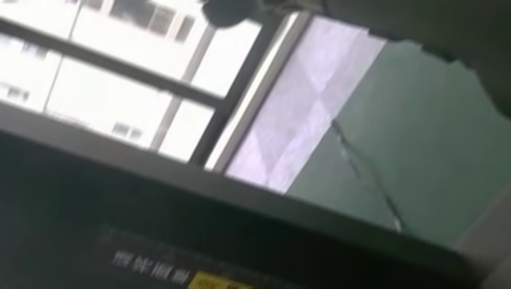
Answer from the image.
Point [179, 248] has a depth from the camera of 433 mm.
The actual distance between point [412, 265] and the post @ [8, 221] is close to 311 mm.
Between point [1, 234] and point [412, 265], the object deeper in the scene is point [412, 265].
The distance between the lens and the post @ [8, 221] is 393 mm.
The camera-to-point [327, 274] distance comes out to 471 mm.
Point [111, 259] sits 427 mm from the camera.
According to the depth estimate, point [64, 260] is 420 mm from the camera.
